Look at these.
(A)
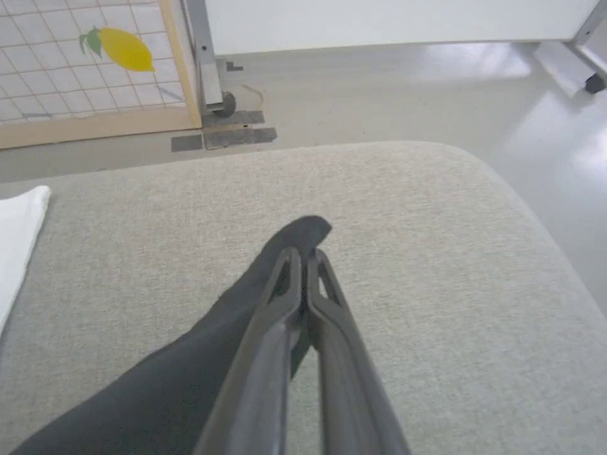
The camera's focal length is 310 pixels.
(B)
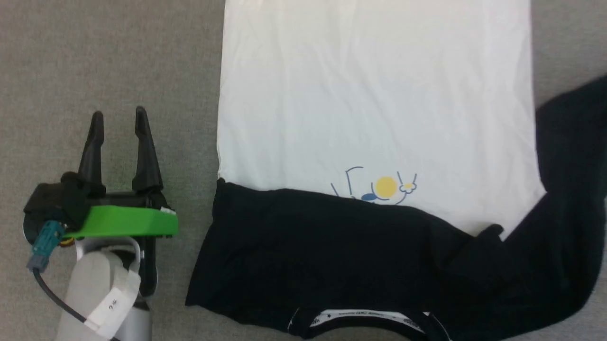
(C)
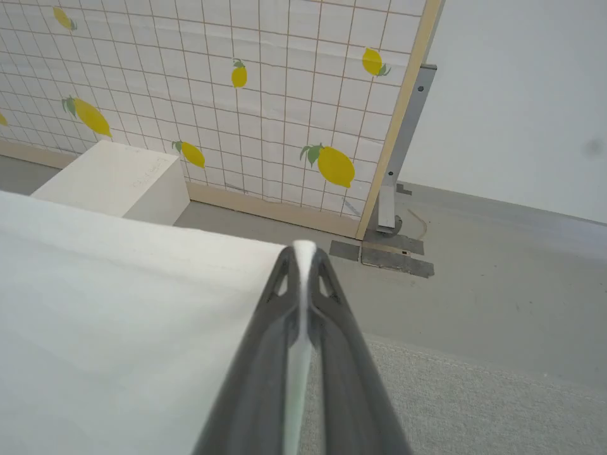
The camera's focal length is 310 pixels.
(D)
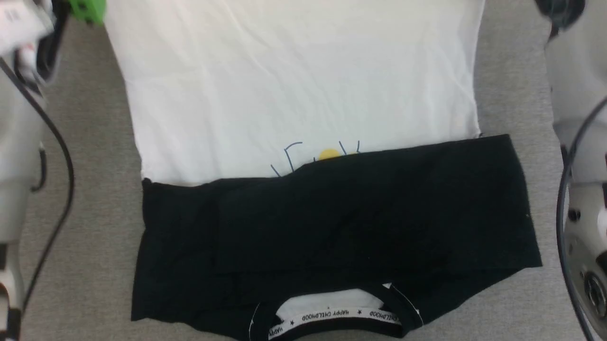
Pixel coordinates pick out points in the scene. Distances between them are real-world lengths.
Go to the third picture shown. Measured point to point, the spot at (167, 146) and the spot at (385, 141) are 49.8 cm apart.
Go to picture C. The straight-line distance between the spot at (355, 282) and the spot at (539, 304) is 42.4 cm.
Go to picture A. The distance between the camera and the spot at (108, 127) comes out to 69.0 cm.
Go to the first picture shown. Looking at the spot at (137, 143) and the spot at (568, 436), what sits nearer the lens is the spot at (568, 436).
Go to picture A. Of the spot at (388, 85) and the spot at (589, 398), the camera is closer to the spot at (589, 398).
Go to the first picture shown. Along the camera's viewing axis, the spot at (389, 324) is 17.5 cm out.
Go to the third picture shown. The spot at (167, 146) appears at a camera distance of 72.4 cm.
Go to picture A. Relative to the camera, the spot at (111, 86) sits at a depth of 61.3 cm.
